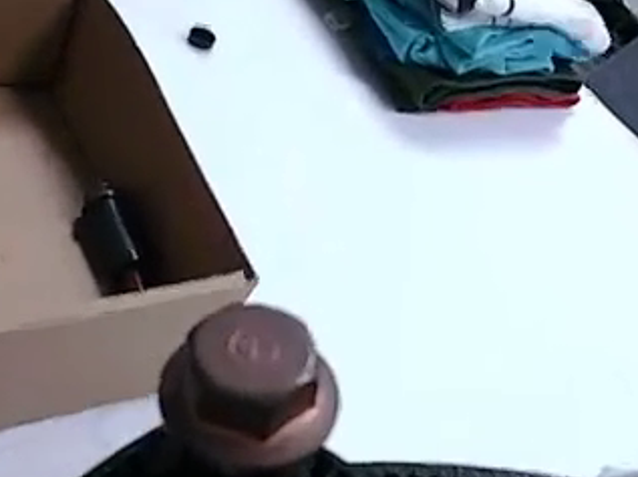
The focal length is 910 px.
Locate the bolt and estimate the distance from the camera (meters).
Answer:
[250, 381], 0.110 meters

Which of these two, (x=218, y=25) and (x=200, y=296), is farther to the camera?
(x=218, y=25)

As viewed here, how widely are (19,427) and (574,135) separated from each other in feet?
1.434

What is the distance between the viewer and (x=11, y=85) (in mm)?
436

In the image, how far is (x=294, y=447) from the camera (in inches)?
4.47

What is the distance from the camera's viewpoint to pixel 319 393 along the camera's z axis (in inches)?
4.63

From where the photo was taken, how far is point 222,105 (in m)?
0.499

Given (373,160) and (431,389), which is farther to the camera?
(373,160)

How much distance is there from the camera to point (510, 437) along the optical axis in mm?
417

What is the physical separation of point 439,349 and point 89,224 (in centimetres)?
17.5

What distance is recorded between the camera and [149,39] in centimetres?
51.1

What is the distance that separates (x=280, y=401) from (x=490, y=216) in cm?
43.2

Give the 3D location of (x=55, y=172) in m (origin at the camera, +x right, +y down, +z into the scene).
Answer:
(-0.119, -0.030, 0.409)

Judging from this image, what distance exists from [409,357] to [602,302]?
148mm

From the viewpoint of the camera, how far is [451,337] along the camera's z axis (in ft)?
1.468

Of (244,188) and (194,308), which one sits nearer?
(194,308)

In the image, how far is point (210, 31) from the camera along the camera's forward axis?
1.744 feet

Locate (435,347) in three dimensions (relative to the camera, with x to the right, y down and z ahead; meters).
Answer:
(0.056, 0.052, 0.437)
